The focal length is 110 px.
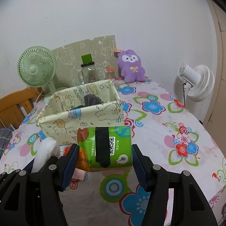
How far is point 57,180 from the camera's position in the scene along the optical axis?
2.26 inches

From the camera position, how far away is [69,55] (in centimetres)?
55.2

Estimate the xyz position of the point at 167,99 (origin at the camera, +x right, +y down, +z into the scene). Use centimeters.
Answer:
(21.0, -5.5, 37.5)

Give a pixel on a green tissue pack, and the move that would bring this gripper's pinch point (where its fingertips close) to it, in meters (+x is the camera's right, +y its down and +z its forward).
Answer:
(105,147), offset (0.001, -0.005, -0.013)

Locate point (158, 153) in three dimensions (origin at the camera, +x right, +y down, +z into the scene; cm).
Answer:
(9.8, 8.3, 20.2)

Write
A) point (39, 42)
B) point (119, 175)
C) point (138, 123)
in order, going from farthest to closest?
point (39, 42)
point (138, 123)
point (119, 175)

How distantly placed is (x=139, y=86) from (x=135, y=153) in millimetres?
446

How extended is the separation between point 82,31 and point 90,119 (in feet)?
1.89

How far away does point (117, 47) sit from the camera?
569mm

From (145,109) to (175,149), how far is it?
166 mm

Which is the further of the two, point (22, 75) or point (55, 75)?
point (55, 75)

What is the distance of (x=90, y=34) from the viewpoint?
498mm

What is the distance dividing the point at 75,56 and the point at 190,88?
30.93 inches

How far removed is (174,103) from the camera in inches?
13.61

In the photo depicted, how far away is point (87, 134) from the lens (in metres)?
0.13

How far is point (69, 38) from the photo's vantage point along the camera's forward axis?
19.25 inches

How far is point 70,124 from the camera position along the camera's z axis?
21.1 cm

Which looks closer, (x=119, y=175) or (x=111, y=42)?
(x=119, y=175)

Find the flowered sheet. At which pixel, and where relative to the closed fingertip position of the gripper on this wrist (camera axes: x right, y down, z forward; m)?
[166,122], offset (0.160, -0.020, 0.149)
